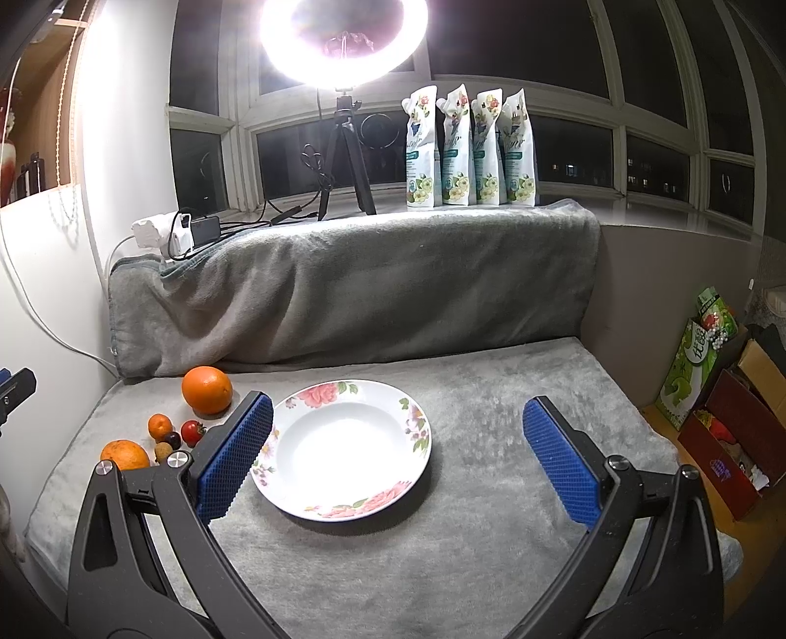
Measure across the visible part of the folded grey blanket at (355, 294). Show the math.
Physical size ≈ 20.3 cm
Opposite edges: (347, 217), (363, 363)
Apparent size = √((363 - 347)² + (363 - 217)²) = 147 px
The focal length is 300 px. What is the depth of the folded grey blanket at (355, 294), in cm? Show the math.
Depth = focal length × physical size / apparent size = 300 × 20.3 / 147 = 41.4 cm
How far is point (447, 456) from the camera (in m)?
0.269
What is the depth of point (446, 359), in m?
0.417
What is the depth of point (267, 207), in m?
1.072
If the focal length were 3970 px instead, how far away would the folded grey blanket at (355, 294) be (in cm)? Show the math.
Depth = focal length × physical size / apparent size = 3970 × 20.3 / 147 = 548.2 cm
